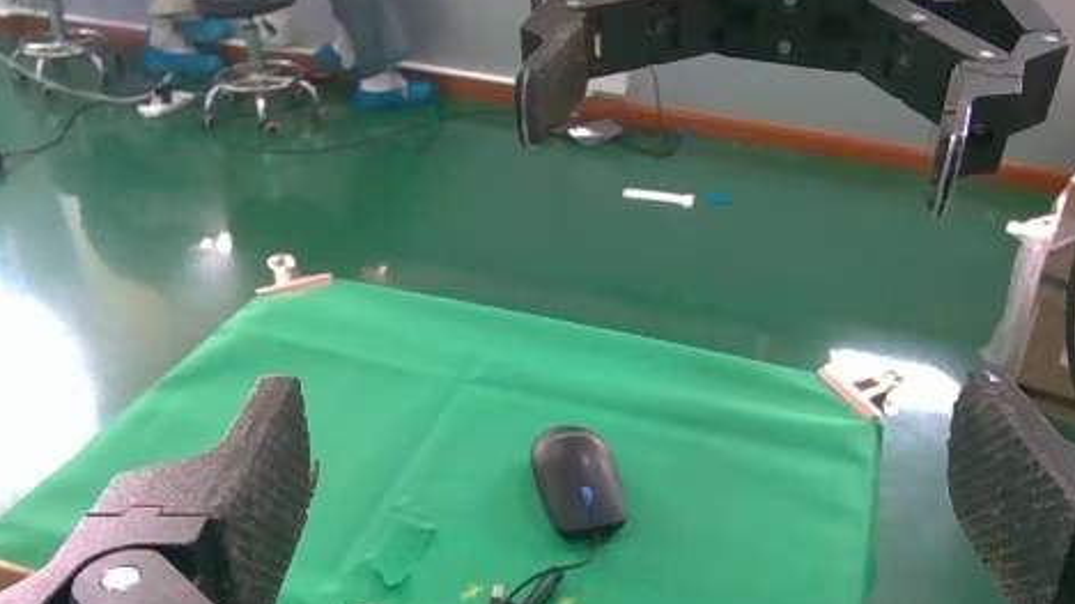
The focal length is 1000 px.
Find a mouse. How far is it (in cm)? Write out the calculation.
Location: (577, 481)
Endpoints: (541, 494), (618, 470)
Size in pixels = sqrt((618 - 541)^2 + (494 - 470)^2) = 81 px
Actual size ≈ 5.8 cm
Distance = focal length * actual size / size in pixels = 1000 * 5.8 / 81 = 71.6 cm
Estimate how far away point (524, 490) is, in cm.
74.3
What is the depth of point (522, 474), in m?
0.76
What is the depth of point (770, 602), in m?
0.66
